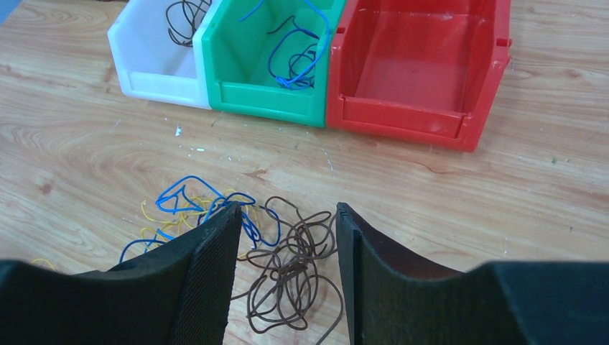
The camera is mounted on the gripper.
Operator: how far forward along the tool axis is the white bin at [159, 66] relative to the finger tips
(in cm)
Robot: 25.7 centimeters
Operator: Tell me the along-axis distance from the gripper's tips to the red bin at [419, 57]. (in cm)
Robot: 20.5 centimeters
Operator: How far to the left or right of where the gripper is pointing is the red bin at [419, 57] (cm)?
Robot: 12.4 centimeters right
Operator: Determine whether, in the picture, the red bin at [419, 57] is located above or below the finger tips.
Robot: Above
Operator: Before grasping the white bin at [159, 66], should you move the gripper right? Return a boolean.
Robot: False
